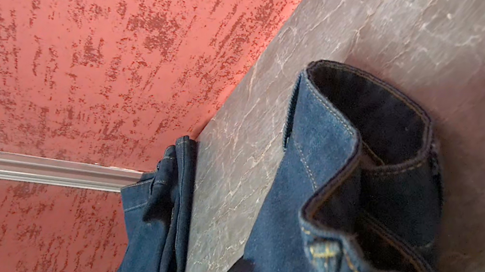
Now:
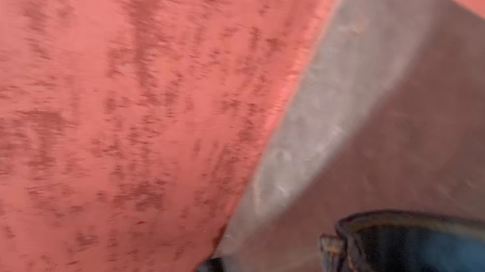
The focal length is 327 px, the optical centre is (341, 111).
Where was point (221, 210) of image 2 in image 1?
[214, 95]
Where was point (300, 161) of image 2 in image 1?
[304, 32]
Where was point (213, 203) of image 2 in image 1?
[210, 81]
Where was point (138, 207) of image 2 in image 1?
[147, 42]
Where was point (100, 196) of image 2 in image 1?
[121, 7]
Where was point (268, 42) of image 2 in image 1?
out of view
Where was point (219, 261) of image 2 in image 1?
[197, 142]
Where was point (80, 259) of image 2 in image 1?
[79, 75]
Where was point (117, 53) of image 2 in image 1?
out of view
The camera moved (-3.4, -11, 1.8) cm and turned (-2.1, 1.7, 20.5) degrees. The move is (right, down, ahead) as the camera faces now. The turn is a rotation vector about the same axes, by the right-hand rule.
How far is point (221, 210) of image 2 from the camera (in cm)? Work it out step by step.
Same point in image 1: (214, 95)
Lens distortion: small, but non-square pixels can throw off triangulation
Depth by eye ≈ 50.0 cm
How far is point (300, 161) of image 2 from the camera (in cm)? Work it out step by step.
Same point in image 1: (304, 32)
Lens distortion: small, but non-square pixels can throw off triangulation
Depth by eye ≈ 30.5 cm
